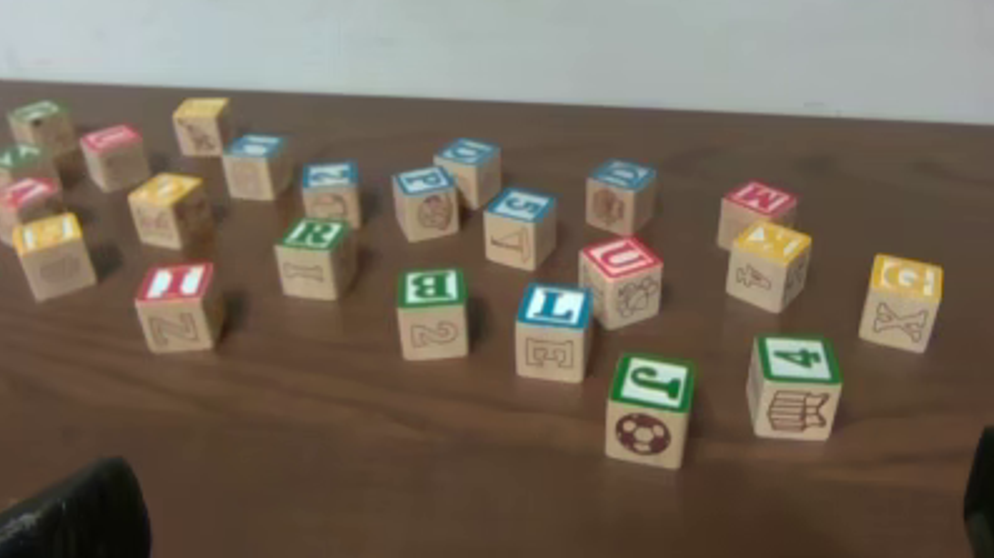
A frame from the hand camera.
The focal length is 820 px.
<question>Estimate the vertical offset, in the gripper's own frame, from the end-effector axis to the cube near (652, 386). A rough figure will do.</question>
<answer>Move 116 millimeters down.</answer>
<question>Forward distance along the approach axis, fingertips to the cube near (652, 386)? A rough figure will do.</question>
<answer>Looks like 187 millimeters.</answer>
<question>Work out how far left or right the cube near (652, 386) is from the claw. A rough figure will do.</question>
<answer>That's 44 millimeters right.</answer>
